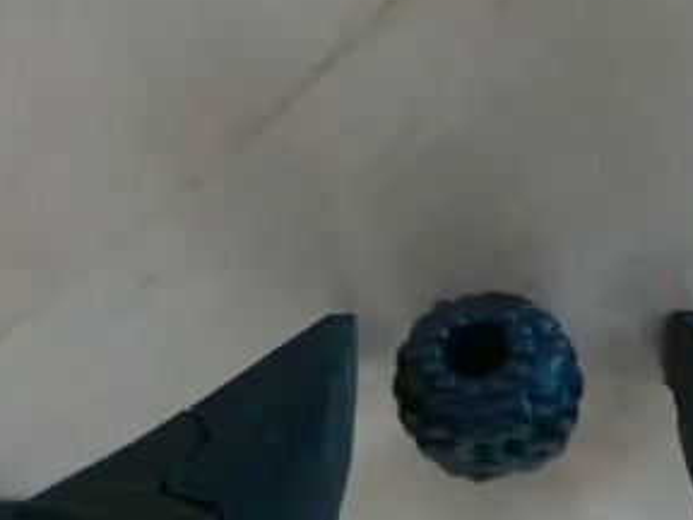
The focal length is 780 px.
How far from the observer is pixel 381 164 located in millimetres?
98

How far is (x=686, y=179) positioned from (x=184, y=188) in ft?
0.211

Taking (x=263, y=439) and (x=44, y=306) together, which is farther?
(x=44, y=306)

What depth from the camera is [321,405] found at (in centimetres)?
9.2

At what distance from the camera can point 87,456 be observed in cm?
12.5

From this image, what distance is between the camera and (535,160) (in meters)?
0.095

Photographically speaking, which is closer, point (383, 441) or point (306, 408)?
point (306, 408)

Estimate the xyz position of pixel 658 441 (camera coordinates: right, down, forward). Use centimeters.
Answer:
(4.6, 2.7, 11.2)

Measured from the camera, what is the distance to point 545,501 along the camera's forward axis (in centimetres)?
12.0

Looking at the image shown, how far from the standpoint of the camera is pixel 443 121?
0.311 feet

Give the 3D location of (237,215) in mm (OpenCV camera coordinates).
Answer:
(-14, -6, 104)

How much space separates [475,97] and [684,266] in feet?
0.119

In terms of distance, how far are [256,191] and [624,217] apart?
48mm

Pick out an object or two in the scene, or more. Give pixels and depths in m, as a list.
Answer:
- dark berry-like ball [487,388]: 0.095 m

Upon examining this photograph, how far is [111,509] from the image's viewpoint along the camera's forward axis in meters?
0.059

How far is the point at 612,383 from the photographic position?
0.109m
